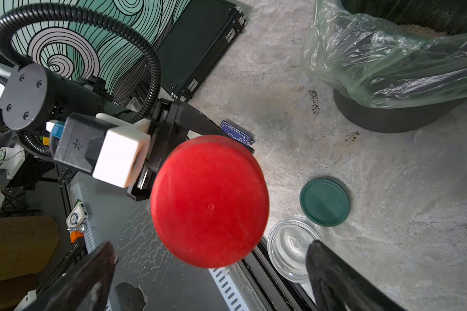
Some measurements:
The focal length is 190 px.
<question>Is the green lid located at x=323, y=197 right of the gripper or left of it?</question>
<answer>Right.</answer>
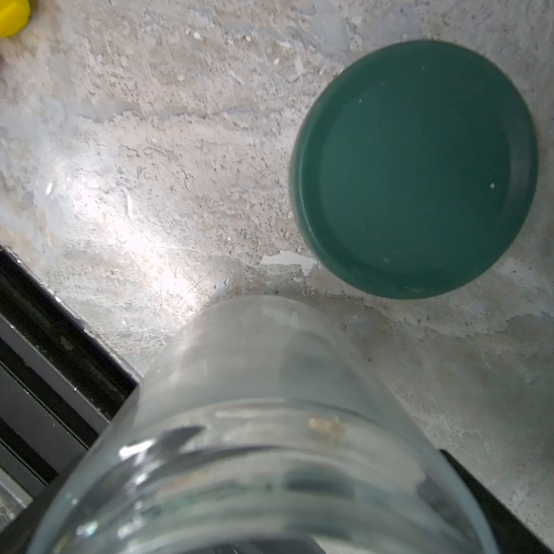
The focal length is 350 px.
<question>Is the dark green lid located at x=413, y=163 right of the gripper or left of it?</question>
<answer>Right.</answer>
